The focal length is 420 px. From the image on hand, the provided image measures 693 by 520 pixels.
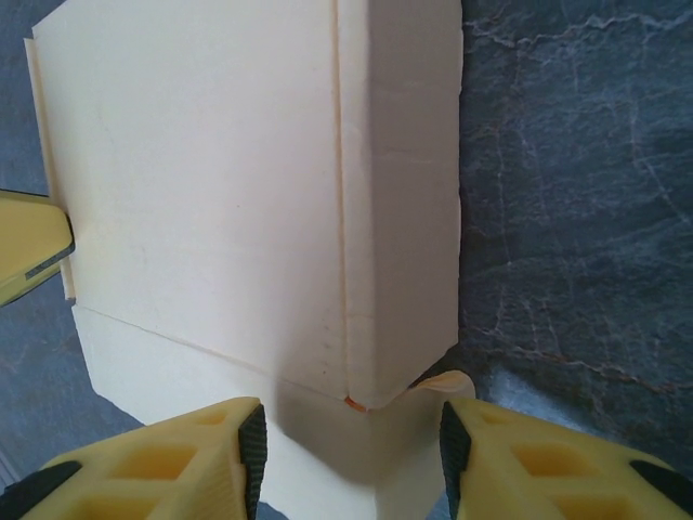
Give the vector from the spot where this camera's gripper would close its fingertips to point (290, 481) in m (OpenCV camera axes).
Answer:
(-0.014, 0.016, 0.003)

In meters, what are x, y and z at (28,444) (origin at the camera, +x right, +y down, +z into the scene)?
(-0.314, 0.183, 0.409)

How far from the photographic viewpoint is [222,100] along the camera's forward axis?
0.295 ft

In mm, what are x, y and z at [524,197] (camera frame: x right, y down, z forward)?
(39, -13, 96)

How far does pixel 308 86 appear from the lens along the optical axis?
0.245 ft

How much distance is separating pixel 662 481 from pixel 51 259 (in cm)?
18.2

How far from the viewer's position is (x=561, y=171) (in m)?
0.090

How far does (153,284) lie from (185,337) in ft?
0.066

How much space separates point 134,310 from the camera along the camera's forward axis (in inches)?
5.26

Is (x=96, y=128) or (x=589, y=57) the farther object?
(x=96, y=128)

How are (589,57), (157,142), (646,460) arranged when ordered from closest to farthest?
(646,460) < (589,57) < (157,142)

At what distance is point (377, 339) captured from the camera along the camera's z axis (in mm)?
76

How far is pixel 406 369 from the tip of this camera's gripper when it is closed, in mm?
19

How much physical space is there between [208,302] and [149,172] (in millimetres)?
40

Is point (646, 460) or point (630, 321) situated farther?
point (630, 321)

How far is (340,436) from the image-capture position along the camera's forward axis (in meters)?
0.083

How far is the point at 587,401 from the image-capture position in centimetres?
9.4

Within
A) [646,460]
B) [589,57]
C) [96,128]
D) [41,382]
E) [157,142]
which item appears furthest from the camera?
[41,382]

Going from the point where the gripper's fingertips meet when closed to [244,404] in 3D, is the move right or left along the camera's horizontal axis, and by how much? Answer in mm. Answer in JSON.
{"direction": "left", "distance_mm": 22}

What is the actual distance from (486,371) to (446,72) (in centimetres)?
7.2

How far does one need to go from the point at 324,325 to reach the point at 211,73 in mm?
59

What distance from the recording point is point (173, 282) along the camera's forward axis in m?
0.115

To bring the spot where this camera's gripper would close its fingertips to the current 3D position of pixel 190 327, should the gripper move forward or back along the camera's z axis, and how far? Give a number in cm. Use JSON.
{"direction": "forward", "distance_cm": 2.0}

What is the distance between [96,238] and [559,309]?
5.71 inches

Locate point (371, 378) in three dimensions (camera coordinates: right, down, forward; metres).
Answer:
(0.004, 0.022, 0.077)

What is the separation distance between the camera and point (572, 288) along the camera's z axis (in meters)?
0.092

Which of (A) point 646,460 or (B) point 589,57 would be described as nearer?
(A) point 646,460
